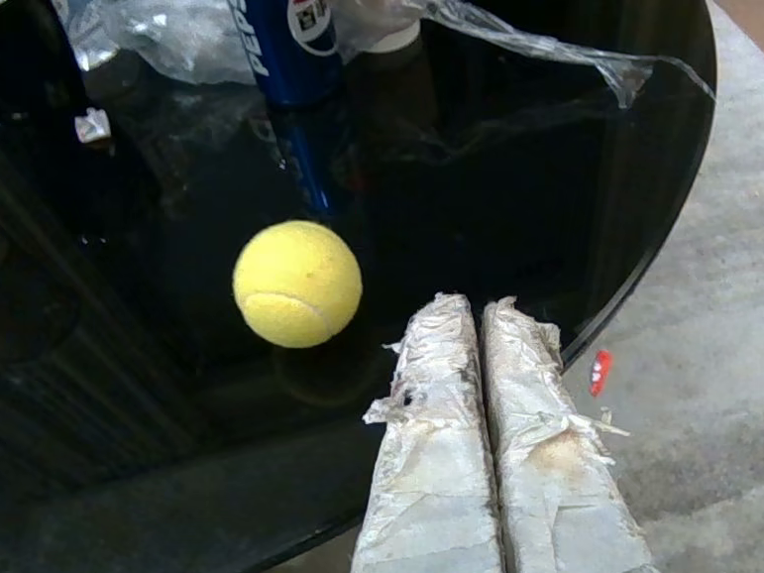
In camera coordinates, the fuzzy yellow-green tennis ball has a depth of 302 mm.
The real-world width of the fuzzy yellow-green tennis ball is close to 61 mm.
